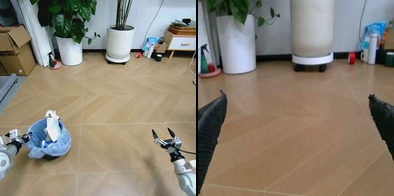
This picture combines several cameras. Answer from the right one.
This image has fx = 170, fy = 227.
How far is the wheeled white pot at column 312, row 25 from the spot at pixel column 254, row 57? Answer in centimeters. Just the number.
66

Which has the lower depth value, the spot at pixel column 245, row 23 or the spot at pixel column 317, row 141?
spot at pixel column 317, row 141

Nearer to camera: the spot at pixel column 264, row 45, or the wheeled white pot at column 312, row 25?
wheeled white pot at column 312, row 25

